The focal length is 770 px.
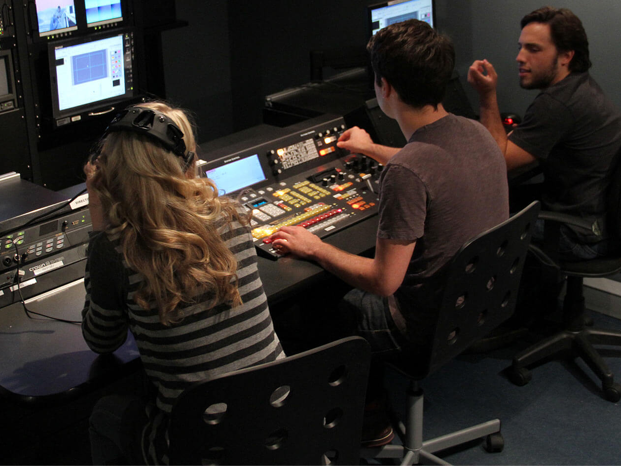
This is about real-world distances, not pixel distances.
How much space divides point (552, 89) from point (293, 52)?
2.06 metres

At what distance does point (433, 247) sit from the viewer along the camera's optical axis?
77.4 inches

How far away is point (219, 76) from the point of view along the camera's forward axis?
16.5 feet

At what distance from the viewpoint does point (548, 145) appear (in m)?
2.74

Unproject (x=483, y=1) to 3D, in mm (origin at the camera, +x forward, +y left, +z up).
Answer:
(3446, -760, 1022)

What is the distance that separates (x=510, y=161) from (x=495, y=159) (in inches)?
31.7

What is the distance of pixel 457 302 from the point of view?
1.99 metres

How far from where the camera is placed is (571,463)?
8.17 feet

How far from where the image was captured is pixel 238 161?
2465mm

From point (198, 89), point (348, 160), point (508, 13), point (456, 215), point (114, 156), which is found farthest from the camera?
point (198, 89)

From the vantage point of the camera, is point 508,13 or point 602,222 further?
point 508,13

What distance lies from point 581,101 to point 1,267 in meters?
1.96

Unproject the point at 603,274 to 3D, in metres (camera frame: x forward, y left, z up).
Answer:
(2.77, -1.03, -0.15)

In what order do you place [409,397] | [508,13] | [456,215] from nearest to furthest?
[456,215] → [409,397] → [508,13]

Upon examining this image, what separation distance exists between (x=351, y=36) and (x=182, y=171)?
273 centimetres

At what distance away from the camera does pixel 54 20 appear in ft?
11.8

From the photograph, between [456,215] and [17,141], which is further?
[17,141]

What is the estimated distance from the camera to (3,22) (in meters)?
3.39

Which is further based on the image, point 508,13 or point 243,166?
point 508,13

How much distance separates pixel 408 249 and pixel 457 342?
32 centimetres

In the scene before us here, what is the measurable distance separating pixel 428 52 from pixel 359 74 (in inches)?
63.7

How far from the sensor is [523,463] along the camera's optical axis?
98.3 inches

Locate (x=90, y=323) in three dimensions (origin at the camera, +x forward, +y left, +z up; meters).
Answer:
(1.63, 0.47, -0.19)
